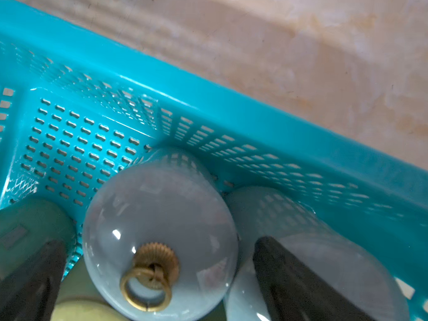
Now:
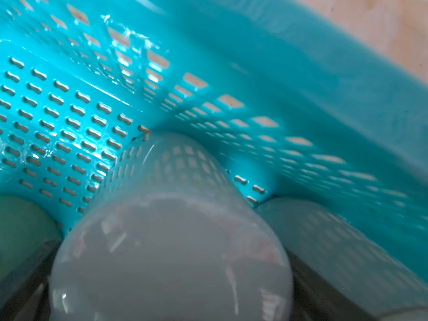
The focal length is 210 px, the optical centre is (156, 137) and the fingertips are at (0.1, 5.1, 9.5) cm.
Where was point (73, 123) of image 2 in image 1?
[83, 140]
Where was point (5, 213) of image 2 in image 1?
[34, 207]
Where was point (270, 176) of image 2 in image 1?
[239, 172]
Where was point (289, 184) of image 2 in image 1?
[253, 177]
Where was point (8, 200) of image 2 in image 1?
[37, 200]
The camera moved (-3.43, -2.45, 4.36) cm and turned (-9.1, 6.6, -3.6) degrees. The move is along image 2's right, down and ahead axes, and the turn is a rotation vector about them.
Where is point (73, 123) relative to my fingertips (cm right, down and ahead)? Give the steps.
Same point in image 1: (83, 140)
Lens distortion: small
Corrected for the turn = (83, 140) rotated by (9.1, -6.6, 3.6) degrees = (55, 100)
Shift in y = 100 - 123 = -23 px
Pixels from centre = 100 - 137 = -37 px
Depth = (focal length × move down - pixels from centre × move ahead) / shift = (210 × (-2.45) - (-37) × 4.36) / (-23) = (-514.5 - (-161.32)) / (-23) = -353.18 / (-23) = 15.4 cm
Right of the camera = (x - centre x) × depth / focal length = (73 - 156) × 15.4 / 210 = -6.1 cm
Down from the camera = (y - centre y) × depth / focal length = (123 - 137) × 15.4 / 210 = -1.0 cm
From the fingertips = (right, down, depth) - fingertips = (-6.1, -1.0, 15.4) - (0.1, 5.1, 9.5) = (-6.2, -6.1, 5.9) cm
Is that point where the fingertips would close? no
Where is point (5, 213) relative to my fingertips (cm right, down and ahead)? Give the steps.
Same point in image 1: (34, 207)
Lens distortion: small
Corrected for the turn = (34, 207) rotated by (9.1, -6.6, 3.6) degrees = (1, 167)
Shift in y = 167 - 213 = -46 px
Pixels from centre = 167 - 137 = 30 px
Depth = (focal length × move down - pixels from centre × move ahead) / shift = (210 × (-2.45) - 30 × 4.36) / (-46) = (-514.5 - 130.8) / (-46) = -645.3 / (-46) = 14.0 cm
Right of the camera ≈ -10.2 cm
Down from the camera ≈ 4.8 cm
From the fingertips = (right, down, depth) - fingertips = (-10.2, 4.8, 14.0) - (0.1, 5.1, 9.5) = (-10.3, -0.3, 4.5) cm
Is that point where the fingertips would close? no
